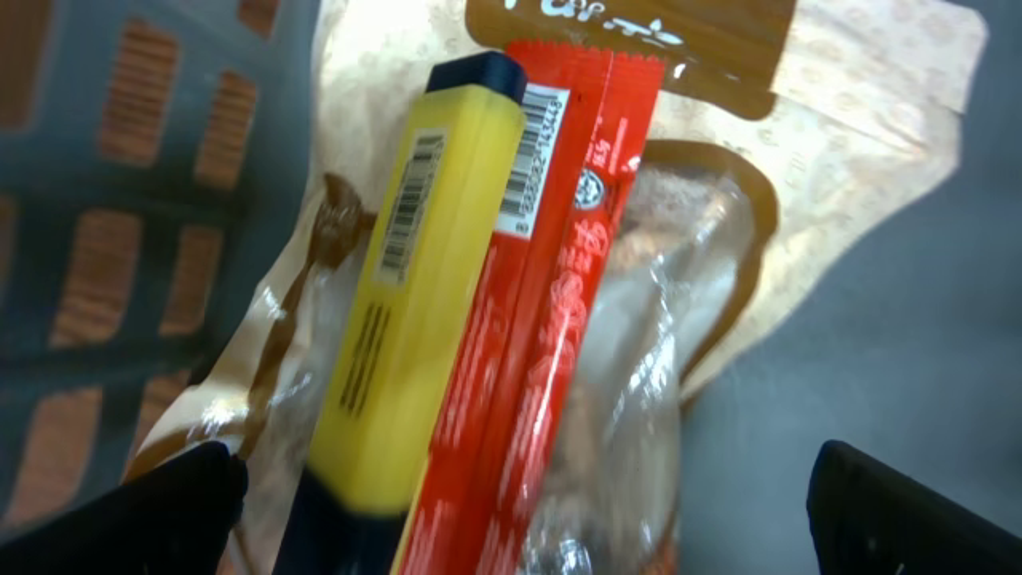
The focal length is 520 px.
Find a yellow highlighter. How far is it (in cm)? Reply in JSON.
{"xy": [467, 120], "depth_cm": 9.3}
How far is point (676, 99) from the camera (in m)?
0.104
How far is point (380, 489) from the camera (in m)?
0.091
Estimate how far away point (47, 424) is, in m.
0.100
